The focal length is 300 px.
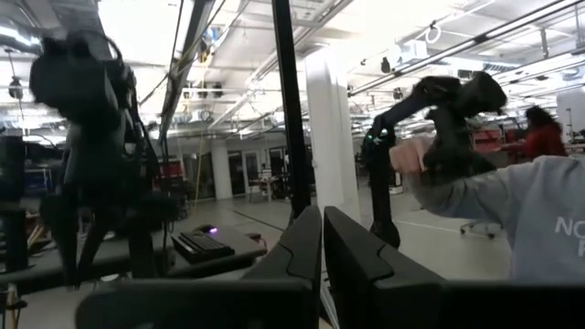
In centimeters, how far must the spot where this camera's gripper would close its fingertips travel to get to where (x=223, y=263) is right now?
103.3

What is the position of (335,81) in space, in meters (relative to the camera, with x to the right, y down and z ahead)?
(0.501, -1.075, 3.713)

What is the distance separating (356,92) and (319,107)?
1667mm

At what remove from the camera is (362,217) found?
431.5 centimetres

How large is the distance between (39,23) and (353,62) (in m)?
3.797

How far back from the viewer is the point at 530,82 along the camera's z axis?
4790 mm

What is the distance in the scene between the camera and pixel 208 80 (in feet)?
15.900

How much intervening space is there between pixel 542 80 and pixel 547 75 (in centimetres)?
9.4

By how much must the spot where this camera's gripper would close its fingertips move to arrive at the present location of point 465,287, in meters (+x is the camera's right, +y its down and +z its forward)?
(0.010, -0.005, -0.075)

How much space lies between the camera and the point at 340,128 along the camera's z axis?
3.679 m

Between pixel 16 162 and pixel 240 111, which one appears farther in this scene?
pixel 240 111

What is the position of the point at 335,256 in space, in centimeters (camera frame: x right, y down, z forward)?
(1.2, 2.5, 8.3)

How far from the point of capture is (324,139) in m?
3.730

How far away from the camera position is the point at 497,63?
4811mm

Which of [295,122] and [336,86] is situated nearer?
[295,122]

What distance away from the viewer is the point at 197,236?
52.77 inches

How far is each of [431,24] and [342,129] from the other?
1.847 meters

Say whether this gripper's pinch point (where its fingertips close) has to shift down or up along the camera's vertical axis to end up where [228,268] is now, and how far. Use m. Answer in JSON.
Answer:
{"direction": "down", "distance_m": 0.344}

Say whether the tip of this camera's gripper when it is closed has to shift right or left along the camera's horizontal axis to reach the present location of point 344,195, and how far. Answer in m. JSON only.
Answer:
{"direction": "right", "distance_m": 0.594}

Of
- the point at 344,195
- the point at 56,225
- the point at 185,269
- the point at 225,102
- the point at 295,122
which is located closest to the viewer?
the point at 56,225

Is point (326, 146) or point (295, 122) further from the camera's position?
point (326, 146)

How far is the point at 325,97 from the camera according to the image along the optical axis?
146.31 inches

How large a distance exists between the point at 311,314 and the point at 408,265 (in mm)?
36

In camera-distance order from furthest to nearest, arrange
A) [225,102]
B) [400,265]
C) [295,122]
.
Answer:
[225,102] > [295,122] > [400,265]

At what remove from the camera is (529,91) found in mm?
4805

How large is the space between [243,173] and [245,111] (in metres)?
1.070

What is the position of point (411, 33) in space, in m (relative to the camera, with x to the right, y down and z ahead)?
(1.612, -1.853, 4.060)
